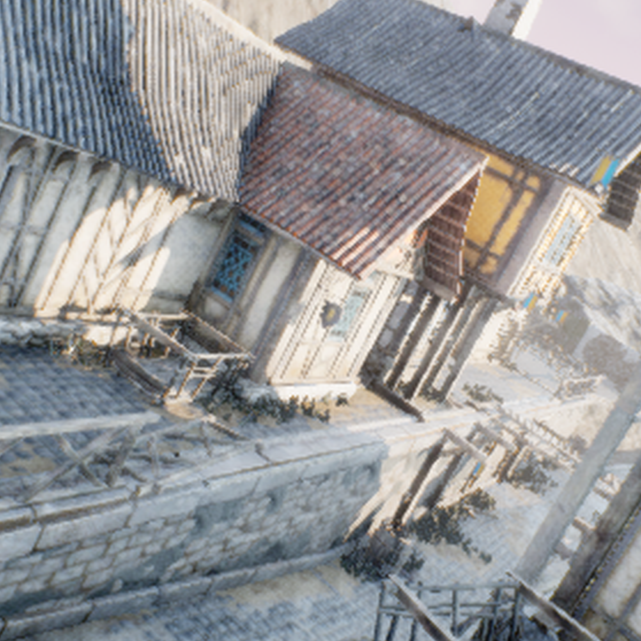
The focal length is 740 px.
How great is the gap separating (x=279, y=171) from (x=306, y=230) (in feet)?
5.96

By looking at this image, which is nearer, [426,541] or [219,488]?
[219,488]

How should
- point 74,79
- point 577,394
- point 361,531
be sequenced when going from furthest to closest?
1. point 577,394
2. point 361,531
3. point 74,79

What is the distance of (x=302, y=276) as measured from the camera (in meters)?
14.2

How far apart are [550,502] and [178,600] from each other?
21.0 metres

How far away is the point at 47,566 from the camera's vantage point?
29.3 feet

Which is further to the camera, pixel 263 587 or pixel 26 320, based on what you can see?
pixel 263 587

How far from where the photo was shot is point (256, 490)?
1201cm

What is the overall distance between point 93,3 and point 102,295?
484cm

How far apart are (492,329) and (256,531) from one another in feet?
65.0

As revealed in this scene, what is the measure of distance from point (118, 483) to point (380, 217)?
23.1ft

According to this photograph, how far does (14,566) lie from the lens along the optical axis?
27.8 feet

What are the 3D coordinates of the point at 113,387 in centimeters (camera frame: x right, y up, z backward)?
(-337, -112, -1249)

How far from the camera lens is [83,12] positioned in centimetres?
1187

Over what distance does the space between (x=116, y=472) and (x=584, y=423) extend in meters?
35.3

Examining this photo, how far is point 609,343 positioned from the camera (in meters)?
47.0

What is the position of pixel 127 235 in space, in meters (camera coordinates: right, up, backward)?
(-3.35, 1.49, -13.34)

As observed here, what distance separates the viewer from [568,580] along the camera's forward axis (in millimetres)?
9334

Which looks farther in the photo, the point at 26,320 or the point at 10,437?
the point at 26,320

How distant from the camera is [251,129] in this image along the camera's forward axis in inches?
613

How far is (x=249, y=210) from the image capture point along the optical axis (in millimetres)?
14381

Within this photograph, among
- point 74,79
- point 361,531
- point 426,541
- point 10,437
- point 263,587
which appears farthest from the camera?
point 426,541

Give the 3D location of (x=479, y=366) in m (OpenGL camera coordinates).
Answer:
(6.89, -1.99, -30.97)
